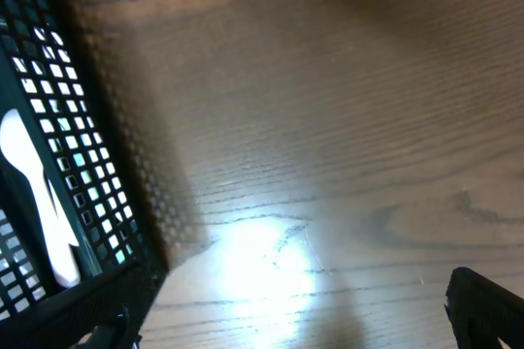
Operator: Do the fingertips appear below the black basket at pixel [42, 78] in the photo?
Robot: Yes.
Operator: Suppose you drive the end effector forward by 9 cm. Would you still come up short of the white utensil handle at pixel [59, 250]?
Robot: yes
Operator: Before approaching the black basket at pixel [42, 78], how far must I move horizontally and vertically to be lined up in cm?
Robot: The move is 16.0 cm left and 4.4 cm up.
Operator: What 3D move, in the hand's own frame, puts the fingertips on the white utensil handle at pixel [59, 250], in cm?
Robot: The TCP reaches the white utensil handle at pixel [59, 250] after a tool-frame translation of 20.8 cm left, 10.3 cm down and 14.6 cm forward.
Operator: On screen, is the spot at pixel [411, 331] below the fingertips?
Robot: Yes.
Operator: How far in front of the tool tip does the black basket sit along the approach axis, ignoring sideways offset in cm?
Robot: 12.9 cm along the approach axis.
